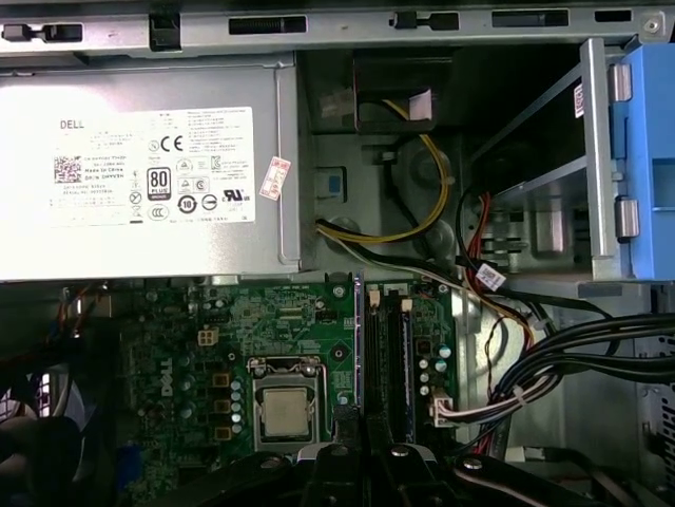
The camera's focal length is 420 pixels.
i need the depth for the motherboard @ (190, 360)
Give it in millimetres.
290 mm
Camera-to-spot at (584, 413) range in millimetres?
301 mm
Does the spot at (478, 230) lie beyond 200 mm of the camera? (yes/no)
yes
Say whether the spot at (161, 287) is located less than 700 mm from the camera that shot this. (yes/no)
yes
Can you estimate how far the motherboard @ (190, 360) is from the spot at (471, 394) in millimetres?
198 mm
nearer the camera? the spot at (176, 245) or the spot at (471, 394)
the spot at (176, 245)
i need the depth for the spot at (418, 314)
Give it in millimetres.
290 mm
